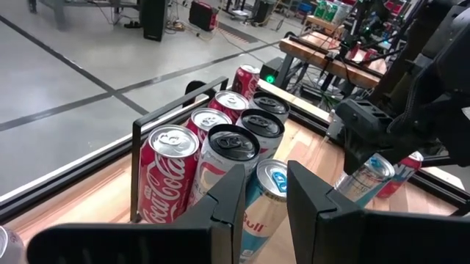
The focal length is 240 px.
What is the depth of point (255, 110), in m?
0.296
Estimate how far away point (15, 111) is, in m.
1.628
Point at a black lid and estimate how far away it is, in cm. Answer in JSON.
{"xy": [233, 142], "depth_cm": 23.4}
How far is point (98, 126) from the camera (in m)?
1.732
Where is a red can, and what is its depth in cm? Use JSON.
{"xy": [407, 167], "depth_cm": 49.7}
